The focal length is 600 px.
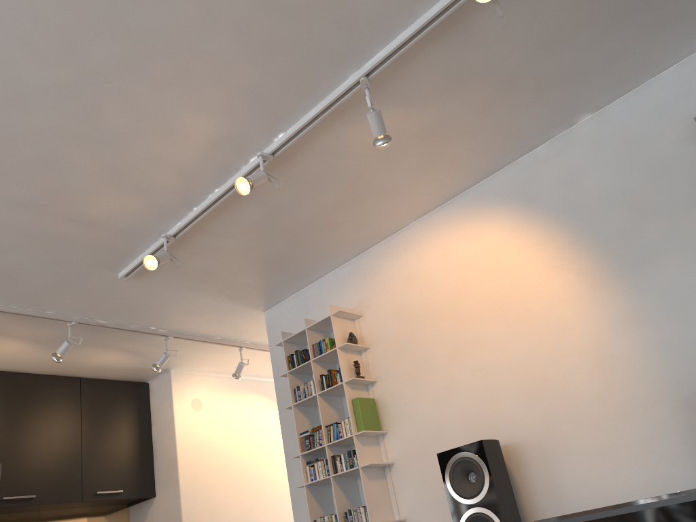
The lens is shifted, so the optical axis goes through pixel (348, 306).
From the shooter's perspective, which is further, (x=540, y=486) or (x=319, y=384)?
(x=319, y=384)

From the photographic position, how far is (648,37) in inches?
105

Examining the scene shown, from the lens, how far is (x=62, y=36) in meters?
2.12

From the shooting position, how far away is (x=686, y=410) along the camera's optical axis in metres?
2.61

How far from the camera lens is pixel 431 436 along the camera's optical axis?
3468mm

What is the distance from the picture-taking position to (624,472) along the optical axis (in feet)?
8.98

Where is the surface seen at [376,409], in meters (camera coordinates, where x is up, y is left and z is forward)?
(-0.64, -0.18, 3.73)

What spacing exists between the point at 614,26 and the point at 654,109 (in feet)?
1.78

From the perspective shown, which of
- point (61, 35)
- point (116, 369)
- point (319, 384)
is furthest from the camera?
point (116, 369)

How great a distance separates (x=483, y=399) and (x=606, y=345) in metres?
0.71

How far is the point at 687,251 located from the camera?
2.71m

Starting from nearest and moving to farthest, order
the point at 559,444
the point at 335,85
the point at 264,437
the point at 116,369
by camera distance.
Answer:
1. the point at 335,85
2. the point at 559,444
3. the point at 116,369
4. the point at 264,437

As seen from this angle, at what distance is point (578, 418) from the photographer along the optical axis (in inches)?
115

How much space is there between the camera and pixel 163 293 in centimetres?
407

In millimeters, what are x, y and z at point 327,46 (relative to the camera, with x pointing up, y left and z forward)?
(1032, 80, 2389)

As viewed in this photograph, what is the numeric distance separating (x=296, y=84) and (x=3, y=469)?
3742 mm

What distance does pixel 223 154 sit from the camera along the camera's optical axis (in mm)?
2872

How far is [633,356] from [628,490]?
61 centimetres

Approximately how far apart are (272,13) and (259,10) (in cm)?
5

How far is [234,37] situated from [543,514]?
101 inches

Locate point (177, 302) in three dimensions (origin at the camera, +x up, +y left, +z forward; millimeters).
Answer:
(29, 1204, 4234)

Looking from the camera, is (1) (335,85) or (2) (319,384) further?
(2) (319,384)

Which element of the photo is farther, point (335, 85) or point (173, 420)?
point (173, 420)
